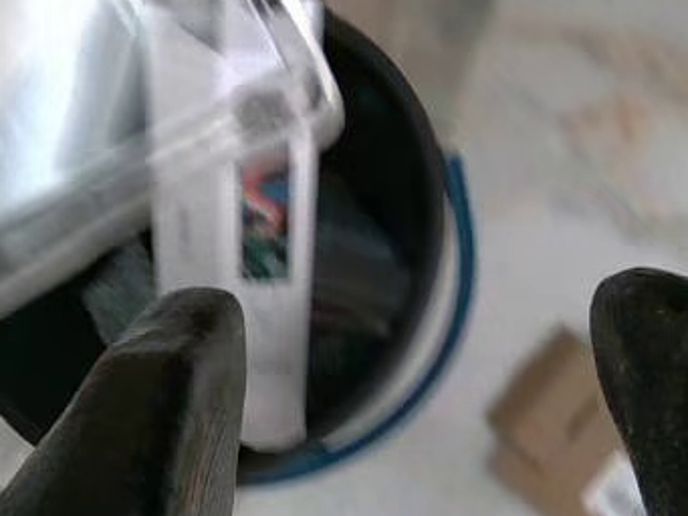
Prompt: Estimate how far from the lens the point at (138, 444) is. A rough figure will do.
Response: Roughly 63 millimetres.

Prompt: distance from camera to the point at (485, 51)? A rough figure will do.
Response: Roughly 748 millimetres.

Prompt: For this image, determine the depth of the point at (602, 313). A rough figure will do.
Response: Roughly 100 millimetres.

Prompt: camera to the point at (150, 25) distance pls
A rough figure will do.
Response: Roughly 467 millimetres.

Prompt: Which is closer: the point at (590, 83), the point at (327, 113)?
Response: The point at (327, 113).

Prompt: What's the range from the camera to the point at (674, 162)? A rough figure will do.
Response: Roughly 688 millimetres.

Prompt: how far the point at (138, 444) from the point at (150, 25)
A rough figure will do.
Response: Roughly 440 millimetres.

